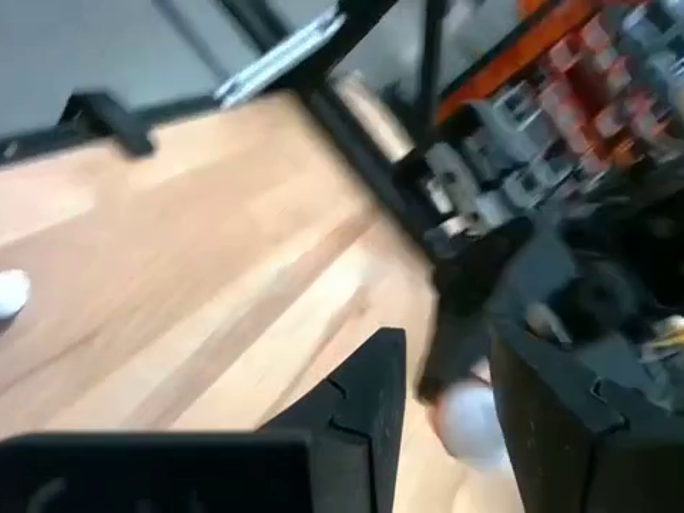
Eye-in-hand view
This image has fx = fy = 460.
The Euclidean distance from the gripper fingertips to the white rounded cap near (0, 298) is 23.0 centimetres.
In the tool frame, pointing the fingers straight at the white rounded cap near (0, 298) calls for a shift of 20.3 centimetres left and 3.9 centimetres down.
